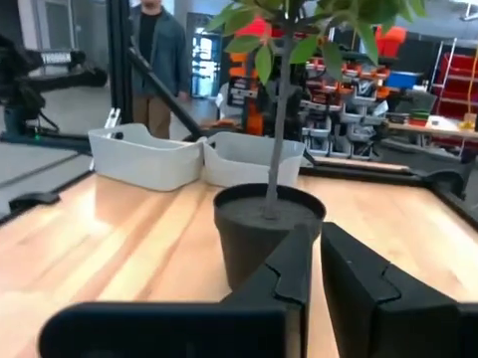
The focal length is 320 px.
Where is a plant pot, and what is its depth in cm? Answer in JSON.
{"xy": [252, 234], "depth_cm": 29.3}
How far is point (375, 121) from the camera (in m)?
2.30
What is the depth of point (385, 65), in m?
2.28
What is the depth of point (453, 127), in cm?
250.9
